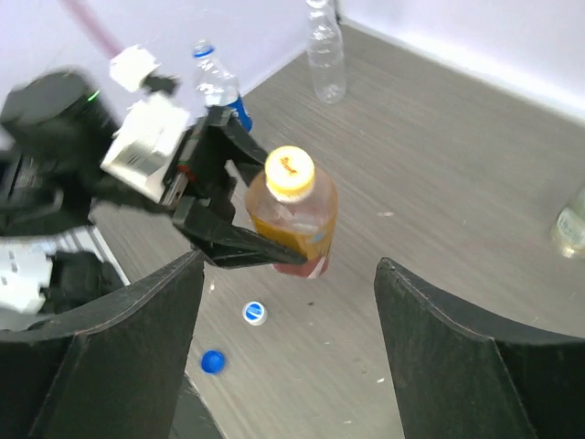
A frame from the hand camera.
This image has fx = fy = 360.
Is the white cap near (x=254, y=313) positioned nearer to the camera than the yellow cap near (x=289, y=168), or farther away from it? Answer with closer or farther.
Farther
In this photo, would you say the yellow cap near (x=289, y=168) is down or up from the white cap near (x=254, y=313)?
Up
Which vertical direction in the image is the yellow cap near (x=289, y=168) from the blue cap near (x=212, y=360)? Answer up or down.
Up
The yellow cap near (x=289, y=168) stays put while the blue cap near (x=212, y=360) is moved to it. Is that move closer to the camera or farther from the camera?
Closer
With an aperture of 0.07 m, is the gripper wide enough for the yellow cap near (x=289, y=168)?
Yes
Looking at the gripper camera image, is the blue cap near (x=212, y=360) wider than 0.02 m?
Yes
